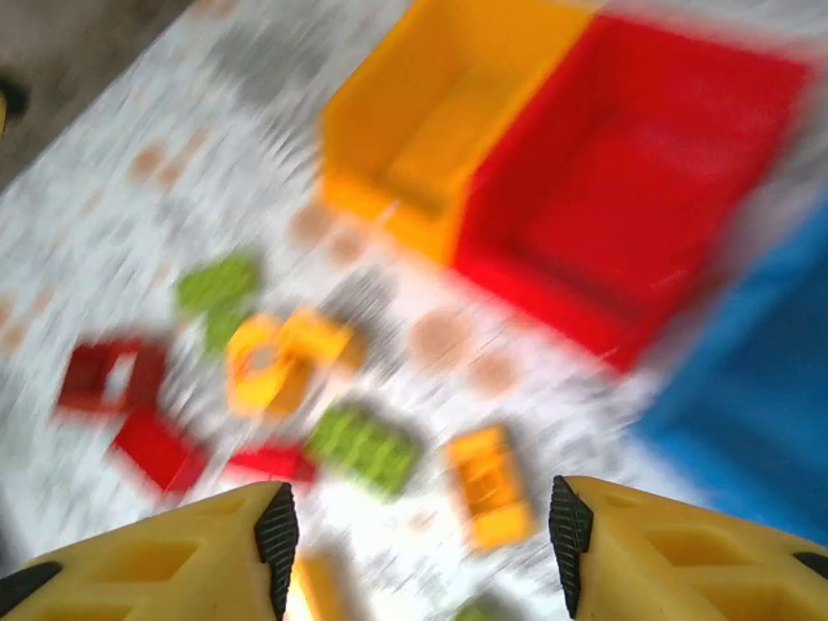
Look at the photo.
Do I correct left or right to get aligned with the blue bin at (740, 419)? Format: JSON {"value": "right"}
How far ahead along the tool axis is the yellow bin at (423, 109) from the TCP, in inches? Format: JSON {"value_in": 13.7}
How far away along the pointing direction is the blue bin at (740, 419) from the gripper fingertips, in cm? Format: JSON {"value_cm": 14.2}
